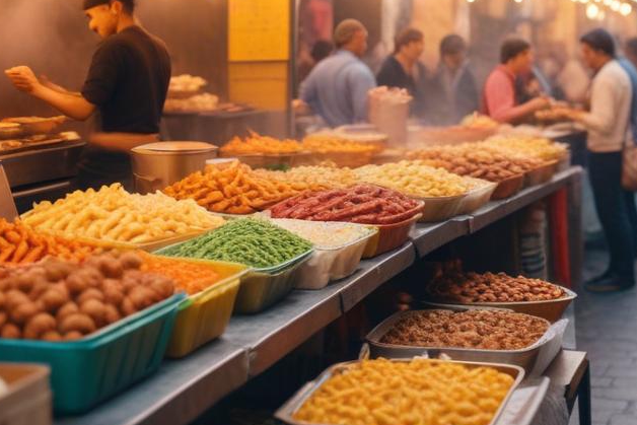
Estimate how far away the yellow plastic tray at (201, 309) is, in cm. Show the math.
Endpoints: (184, 259), (184, 357)
Real span ≈ 29.7 cm
Span in pixels = 357 - 259 = 98 px
Focal length ≈ 1060 px
Depth = focal length × real span / span in pixels = 1060 × 29.7 / 98 = 321.2 cm
